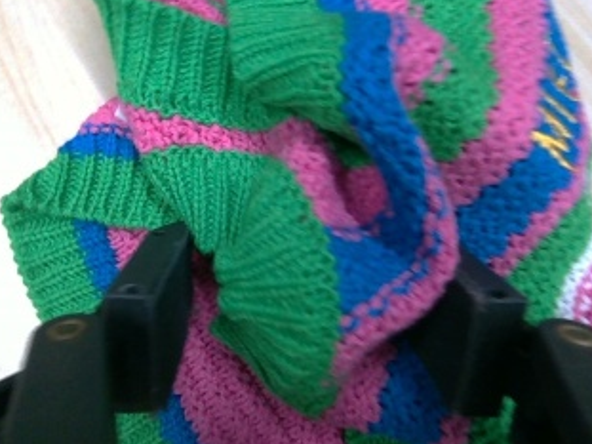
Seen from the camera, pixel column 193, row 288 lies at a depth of 8.7 centimetres.
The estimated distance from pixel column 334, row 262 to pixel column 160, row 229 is 3.9 centimetres.
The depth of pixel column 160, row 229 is 8.6 centimetres.
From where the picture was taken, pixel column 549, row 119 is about 8.2 centimetres away.
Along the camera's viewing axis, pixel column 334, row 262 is 7.1 centimetres out.
